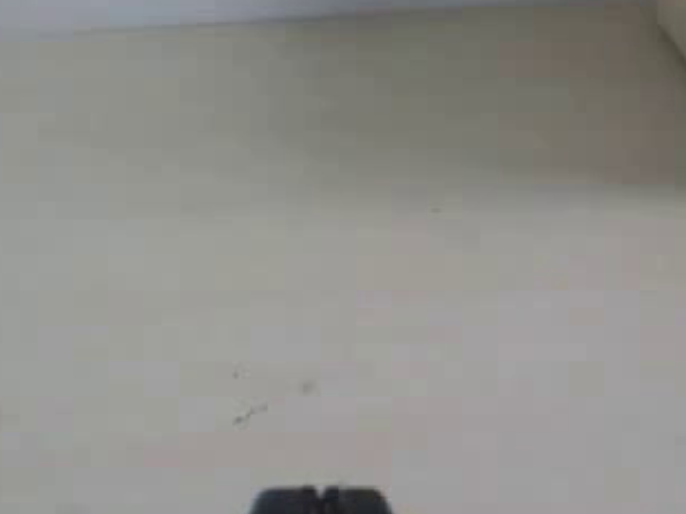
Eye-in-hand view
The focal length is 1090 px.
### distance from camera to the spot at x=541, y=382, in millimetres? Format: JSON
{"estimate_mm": 395}

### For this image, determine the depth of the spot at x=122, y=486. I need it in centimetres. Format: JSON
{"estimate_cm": 36.1}

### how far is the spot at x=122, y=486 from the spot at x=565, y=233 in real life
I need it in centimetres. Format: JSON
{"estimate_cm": 22.1}

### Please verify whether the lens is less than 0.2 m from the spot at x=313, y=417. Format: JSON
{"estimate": false}

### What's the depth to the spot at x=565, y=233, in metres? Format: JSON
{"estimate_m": 0.473}

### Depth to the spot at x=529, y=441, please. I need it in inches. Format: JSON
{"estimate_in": 14.6}

